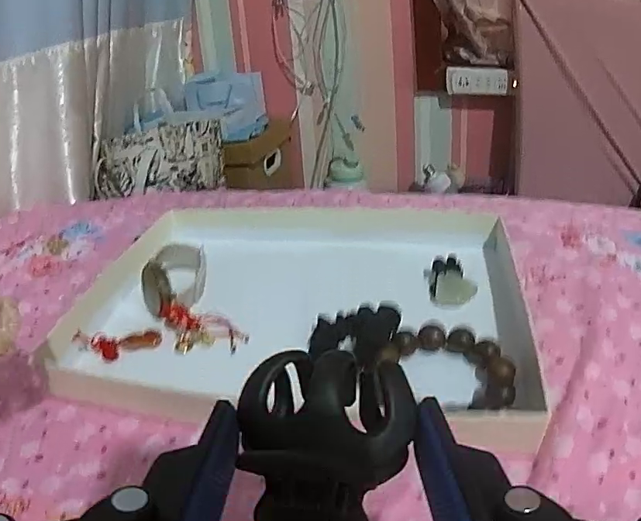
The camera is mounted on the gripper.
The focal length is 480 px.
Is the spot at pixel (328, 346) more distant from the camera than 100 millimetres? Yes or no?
yes
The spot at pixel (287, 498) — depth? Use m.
It's about 0.108 metres away.
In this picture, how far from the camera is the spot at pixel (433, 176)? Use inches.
Estimated at 42.9 inches.
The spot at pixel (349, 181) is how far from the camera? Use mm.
Roughly 1152 millimetres.
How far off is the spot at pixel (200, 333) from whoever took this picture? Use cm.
Its depth is about 34.5 centimetres.
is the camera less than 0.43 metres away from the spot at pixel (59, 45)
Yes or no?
no
